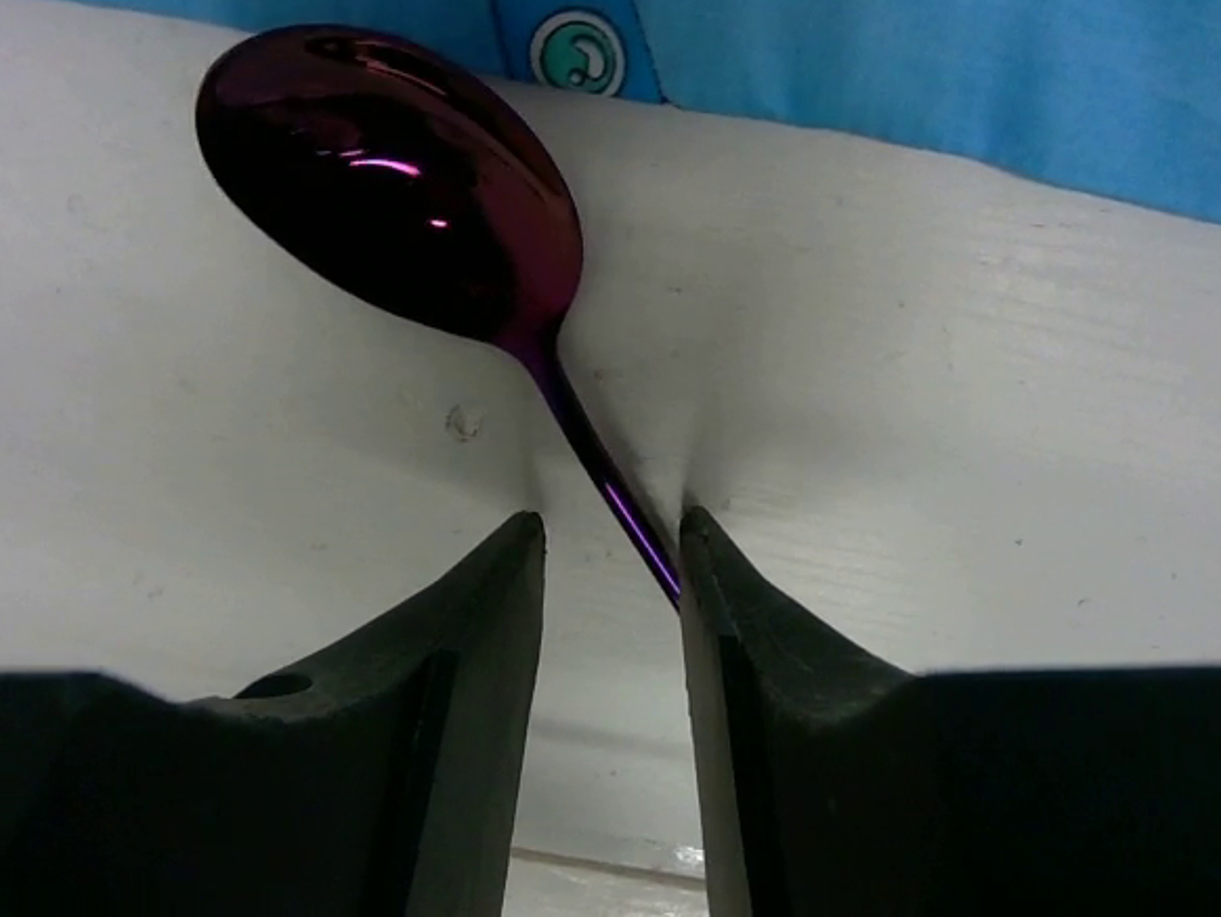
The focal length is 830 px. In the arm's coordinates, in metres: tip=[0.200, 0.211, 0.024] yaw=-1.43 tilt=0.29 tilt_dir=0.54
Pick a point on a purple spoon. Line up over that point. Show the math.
Purple spoon: pixel (395, 173)
Going straight down, the gripper lands at: (610, 526)
Error right in the image ≈ -0.019 m
Error up in the image ≈ 0.070 m
Image right, in the arm's axes = (cos(yaw), sin(yaw)) = (cos(-1.43), sin(-1.43)) = (0.140, -0.990)
Image up, in the arm's axes = (-sin(yaw), cos(yaw)) = (0.990, 0.140)
Move = error right * image right + error up * image up = -0.019 * (0.140, -0.990) + 0.070 * (0.990, 0.140) = (0.067, 0.029) m
New position = tip + move = (0.200, 0.211) + (0.067, 0.029) = (0.267, 0.240) m
Distance to move = sqrt(0.067^2 + 0.029^2) = 0.073 m
Already lined up (within 0.02 m)? 0.073 >= 0.02, so no
